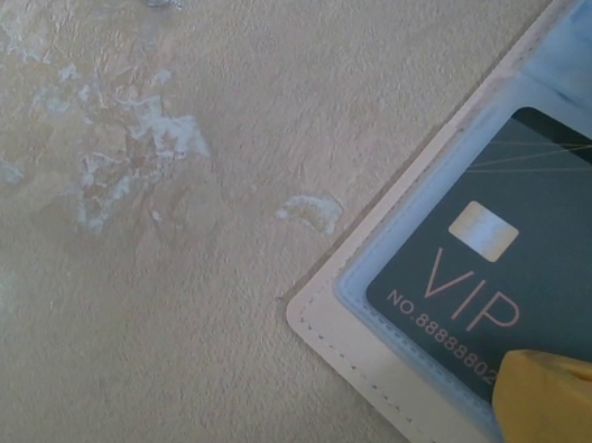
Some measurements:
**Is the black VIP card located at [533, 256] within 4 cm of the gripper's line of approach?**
No.

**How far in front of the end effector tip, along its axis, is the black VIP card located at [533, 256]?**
1.7 cm.

